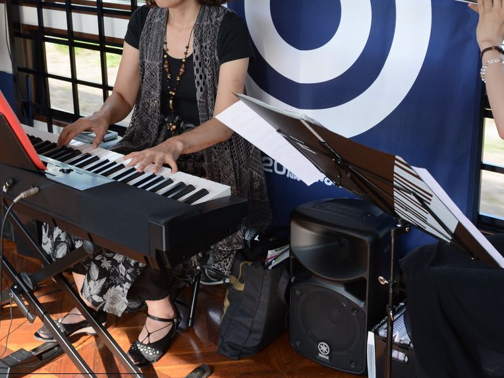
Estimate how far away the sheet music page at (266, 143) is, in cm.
175.4
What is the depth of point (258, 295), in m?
2.670
